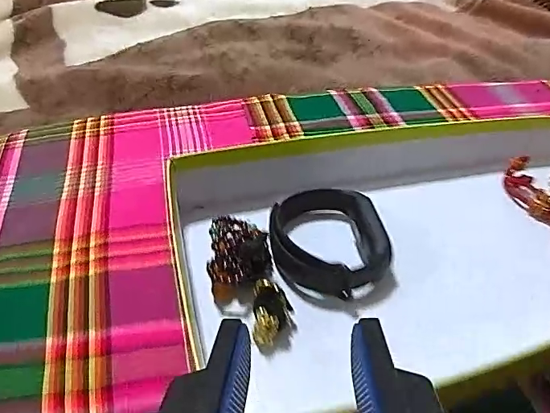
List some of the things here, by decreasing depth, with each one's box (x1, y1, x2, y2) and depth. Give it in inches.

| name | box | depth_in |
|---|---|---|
| black wristband | [269, 189, 392, 300] | 8.6 |
| gold black hair clip | [252, 279, 292, 351] | 8.1 |

